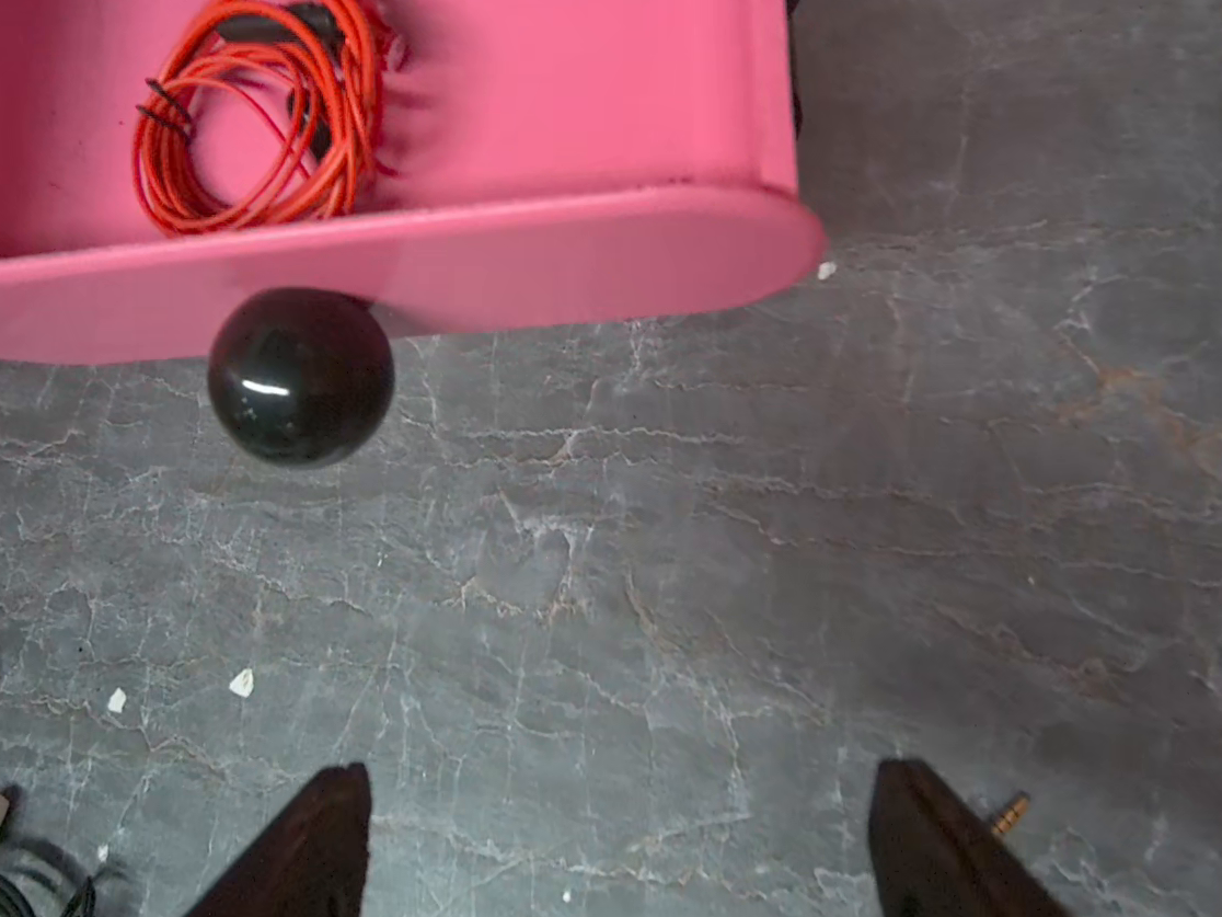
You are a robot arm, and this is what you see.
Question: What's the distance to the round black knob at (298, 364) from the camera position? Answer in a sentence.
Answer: The camera sees the round black knob at (298, 364) at a depth of 119 millimetres.

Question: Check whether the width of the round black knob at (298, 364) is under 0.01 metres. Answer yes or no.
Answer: No

